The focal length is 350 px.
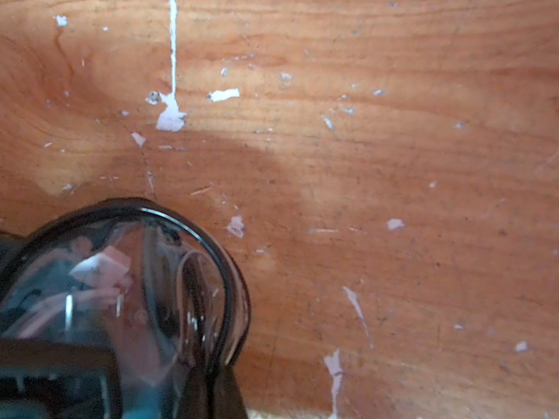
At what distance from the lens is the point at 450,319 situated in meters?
0.118

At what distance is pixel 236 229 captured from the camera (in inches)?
4.63

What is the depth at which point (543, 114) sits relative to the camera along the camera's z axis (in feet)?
0.384

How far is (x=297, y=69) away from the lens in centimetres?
11.6

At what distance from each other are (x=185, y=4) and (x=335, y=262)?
0.098 metres

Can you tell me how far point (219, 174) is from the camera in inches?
4.61

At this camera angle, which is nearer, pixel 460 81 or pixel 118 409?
pixel 118 409

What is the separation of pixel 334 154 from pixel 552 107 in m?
0.061

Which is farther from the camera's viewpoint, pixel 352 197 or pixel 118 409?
pixel 352 197

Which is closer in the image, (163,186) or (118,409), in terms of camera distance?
(118,409)

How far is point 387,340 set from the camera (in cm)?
11.9

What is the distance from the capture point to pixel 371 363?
0.389 ft

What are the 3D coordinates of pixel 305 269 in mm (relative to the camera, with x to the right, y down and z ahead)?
(7, 18, 118)

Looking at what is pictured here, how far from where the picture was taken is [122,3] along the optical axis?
0.379 ft

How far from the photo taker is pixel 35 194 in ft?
0.385

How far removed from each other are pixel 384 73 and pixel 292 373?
9.5cm

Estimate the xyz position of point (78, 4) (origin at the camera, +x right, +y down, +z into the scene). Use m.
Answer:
(-0.076, -0.073, 0.115)

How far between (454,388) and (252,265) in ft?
0.223

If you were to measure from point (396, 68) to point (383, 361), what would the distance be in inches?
3.37

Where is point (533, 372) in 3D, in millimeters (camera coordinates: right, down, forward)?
(71, 43, 119)

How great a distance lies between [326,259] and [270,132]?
4.3cm
